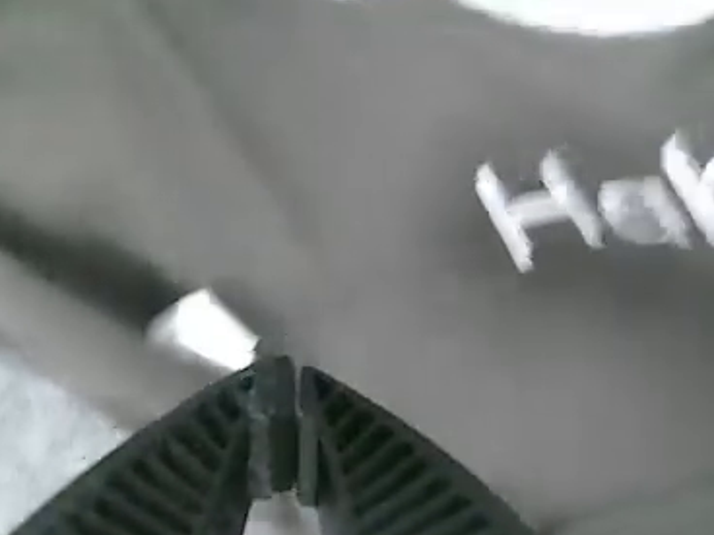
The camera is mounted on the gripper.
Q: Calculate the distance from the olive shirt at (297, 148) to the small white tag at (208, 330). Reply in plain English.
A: From the olive shirt at (297, 148) to the small white tag at (208, 330) it is 1.5 inches.
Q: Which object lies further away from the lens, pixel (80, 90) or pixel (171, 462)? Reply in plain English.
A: From the camera's viewpoint, the farther of pixel (80, 90) and pixel (171, 462) is pixel (80, 90).
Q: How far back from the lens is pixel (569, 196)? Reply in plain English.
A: The camera is separated from pixel (569, 196) by 6.8 inches.
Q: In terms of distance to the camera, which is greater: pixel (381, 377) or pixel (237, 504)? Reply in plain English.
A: Comparing pixel (237, 504) and pixel (381, 377), the more distant object is pixel (381, 377).
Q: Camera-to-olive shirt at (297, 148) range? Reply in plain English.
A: The range from the camera to the olive shirt at (297, 148) is 6.6 inches.
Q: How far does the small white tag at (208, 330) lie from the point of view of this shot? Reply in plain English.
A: The camera's distance to the small white tag at (208, 330) comes out to 6.7 inches.
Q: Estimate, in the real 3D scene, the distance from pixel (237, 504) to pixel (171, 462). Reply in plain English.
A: The segment joining pixel (237, 504) and pixel (171, 462) has a length of 0.4 inches.
